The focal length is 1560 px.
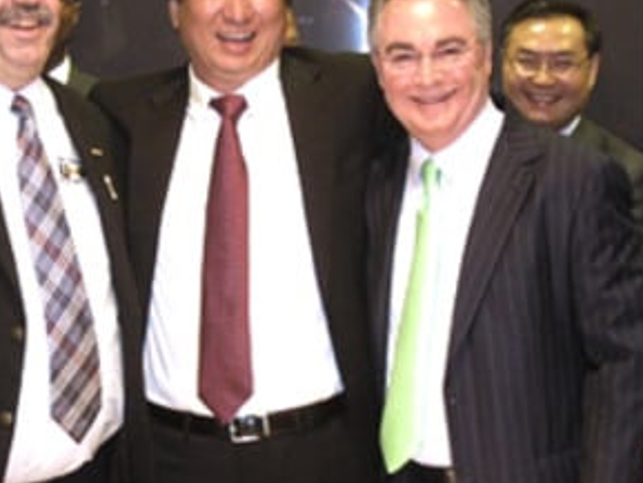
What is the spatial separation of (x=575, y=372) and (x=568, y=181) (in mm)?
300

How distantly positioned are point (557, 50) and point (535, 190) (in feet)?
4.06

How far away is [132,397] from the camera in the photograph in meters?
2.55

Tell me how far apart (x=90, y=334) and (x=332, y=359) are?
42 cm

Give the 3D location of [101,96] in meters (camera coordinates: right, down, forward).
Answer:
(-0.40, -0.27, 2.84)

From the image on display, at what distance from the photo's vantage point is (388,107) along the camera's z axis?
107 inches

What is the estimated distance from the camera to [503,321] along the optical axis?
237cm

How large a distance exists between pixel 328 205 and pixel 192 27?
1.37 feet

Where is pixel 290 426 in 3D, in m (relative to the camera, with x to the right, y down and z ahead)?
(-0.05, 0.31, 2.59)

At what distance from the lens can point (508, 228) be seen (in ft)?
7.80

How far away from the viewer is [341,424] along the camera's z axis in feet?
8.60

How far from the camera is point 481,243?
2.38 meters

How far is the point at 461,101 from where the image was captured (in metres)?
2.43

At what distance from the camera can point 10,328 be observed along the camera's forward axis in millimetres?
2389

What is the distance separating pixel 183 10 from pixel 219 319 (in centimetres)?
58

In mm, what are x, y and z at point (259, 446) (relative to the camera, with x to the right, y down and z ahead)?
(-104, 340, 2595)

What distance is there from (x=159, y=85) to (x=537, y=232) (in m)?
0.80

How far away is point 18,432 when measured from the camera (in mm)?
2411
